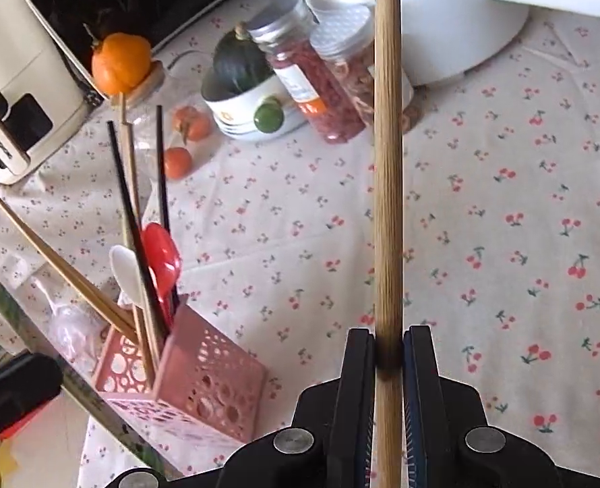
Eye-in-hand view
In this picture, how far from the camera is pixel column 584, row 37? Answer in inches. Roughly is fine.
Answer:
About 16 inches from the camera.
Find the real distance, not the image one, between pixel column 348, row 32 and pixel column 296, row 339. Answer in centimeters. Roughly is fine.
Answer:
Estimated: 25 centimeters.
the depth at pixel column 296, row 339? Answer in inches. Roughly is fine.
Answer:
Somewhere near 15 inches.
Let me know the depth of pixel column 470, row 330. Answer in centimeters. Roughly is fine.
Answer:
Approximately 31 centimeters.
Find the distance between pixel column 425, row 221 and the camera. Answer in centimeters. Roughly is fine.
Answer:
It's 38 centimeters away.
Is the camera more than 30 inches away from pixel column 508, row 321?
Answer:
nope
